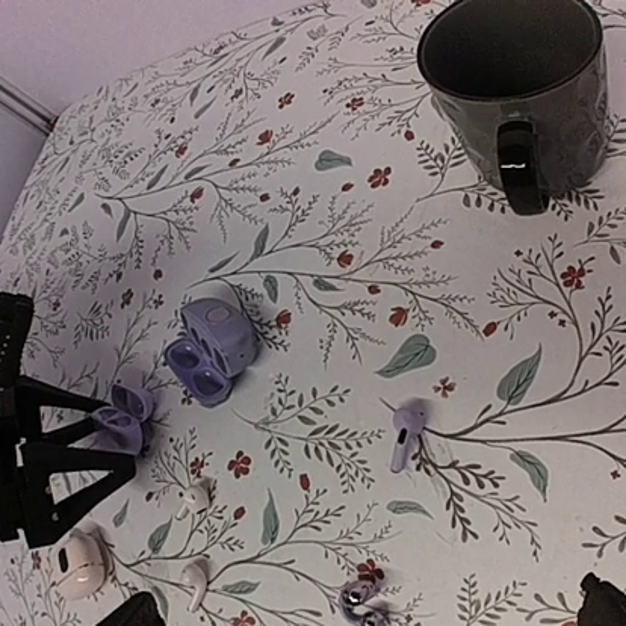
To get to the lilac bud, must the dark glazed mug move right or left in the picture?
Answer:
left
To get to the lilac bud, what vertical direction in the photo does the dark glazed mug need to move in?
Answer:
down
